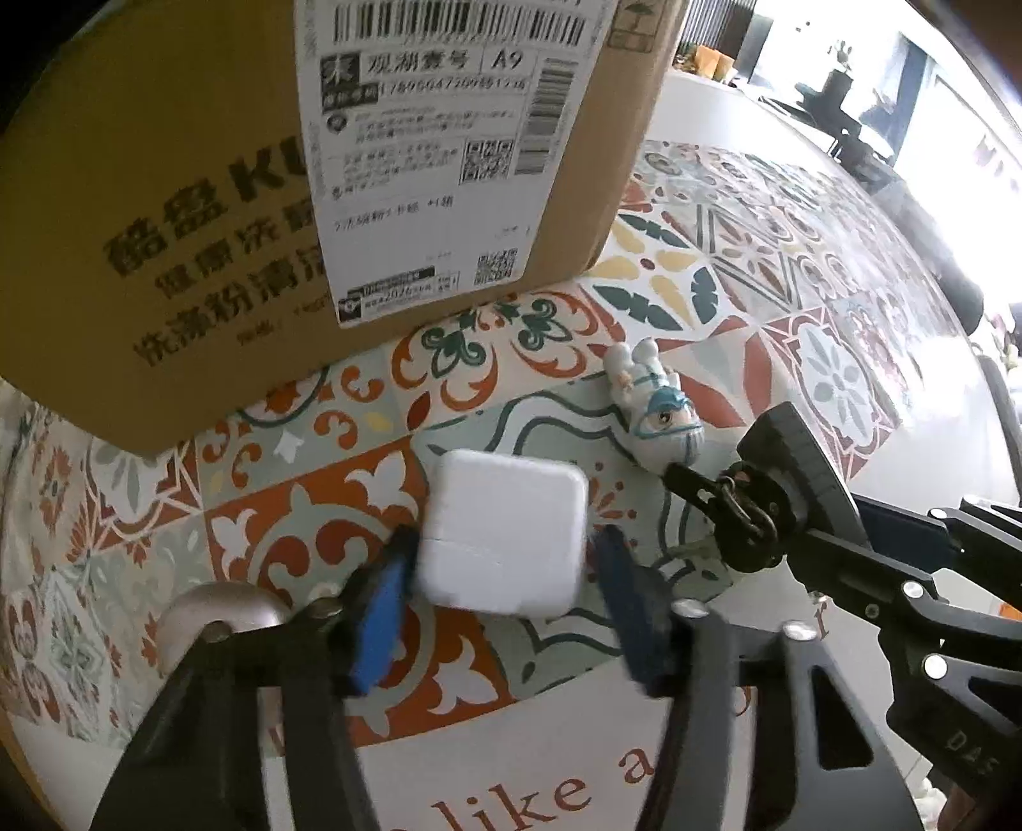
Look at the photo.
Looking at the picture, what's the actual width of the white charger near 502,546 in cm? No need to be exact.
4

